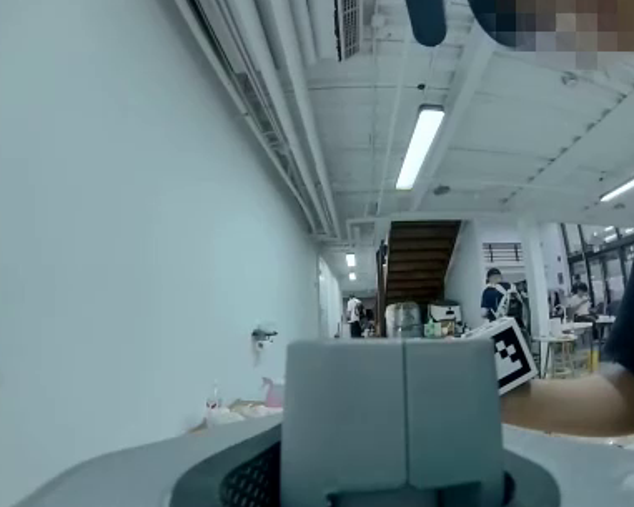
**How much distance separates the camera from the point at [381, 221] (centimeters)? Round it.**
About 375 centimeters.

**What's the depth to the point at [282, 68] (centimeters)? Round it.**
About 146 centimeters.

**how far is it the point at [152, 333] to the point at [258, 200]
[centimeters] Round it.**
About 145 centimeters.

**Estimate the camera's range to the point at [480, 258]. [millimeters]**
About 3306 millimeters.

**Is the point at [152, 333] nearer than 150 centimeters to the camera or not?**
Yes.

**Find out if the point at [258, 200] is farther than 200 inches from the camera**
No.

